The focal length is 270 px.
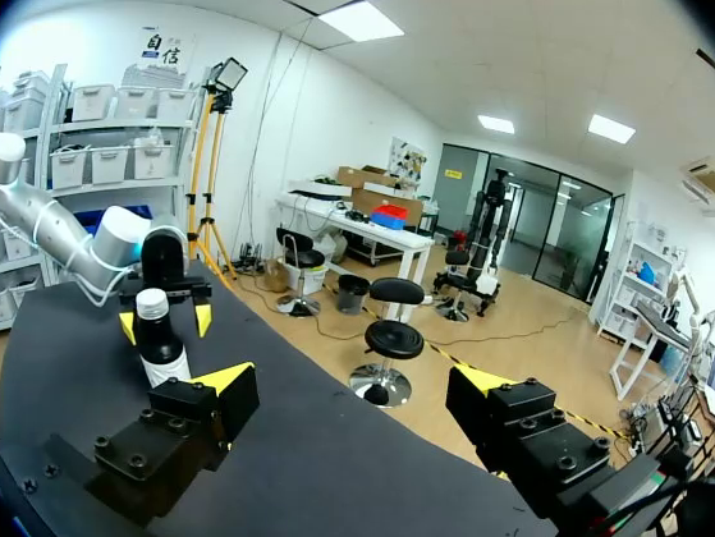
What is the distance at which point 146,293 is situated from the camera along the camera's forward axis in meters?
0.24

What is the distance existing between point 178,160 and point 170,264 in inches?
72.09

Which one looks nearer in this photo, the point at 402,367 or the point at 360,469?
the point at 360,469

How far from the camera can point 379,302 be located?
8.275 ft

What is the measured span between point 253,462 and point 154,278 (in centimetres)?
29.4

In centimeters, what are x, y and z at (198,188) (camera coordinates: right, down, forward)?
(-135.9, -69.7, 196.0)

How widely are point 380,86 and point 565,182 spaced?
378.2 cm

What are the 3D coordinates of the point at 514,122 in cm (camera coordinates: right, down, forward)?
(236.3, -221.7, 310.9)

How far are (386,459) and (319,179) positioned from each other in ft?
8.08

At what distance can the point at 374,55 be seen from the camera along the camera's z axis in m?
2.34

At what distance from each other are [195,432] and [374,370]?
1617 mm

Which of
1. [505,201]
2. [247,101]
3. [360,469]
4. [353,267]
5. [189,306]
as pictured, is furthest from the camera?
[353,267]

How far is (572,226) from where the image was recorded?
12.655 feet

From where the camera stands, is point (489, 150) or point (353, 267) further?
point (489, 150)

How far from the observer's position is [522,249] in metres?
4.55

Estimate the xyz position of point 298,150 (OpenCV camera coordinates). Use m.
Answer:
(-0.645, -1.309, 2.728)

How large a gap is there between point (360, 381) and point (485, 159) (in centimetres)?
498.2

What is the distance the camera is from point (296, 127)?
101.58 inches

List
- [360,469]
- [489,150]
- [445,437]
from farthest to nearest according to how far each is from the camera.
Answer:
[489,150], [445,437], [360,469]

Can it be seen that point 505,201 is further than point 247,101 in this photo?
Yes

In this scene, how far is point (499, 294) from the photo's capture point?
10.971 ft

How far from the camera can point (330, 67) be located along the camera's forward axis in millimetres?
2533

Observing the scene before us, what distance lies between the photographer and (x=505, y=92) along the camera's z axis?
233.7 cm
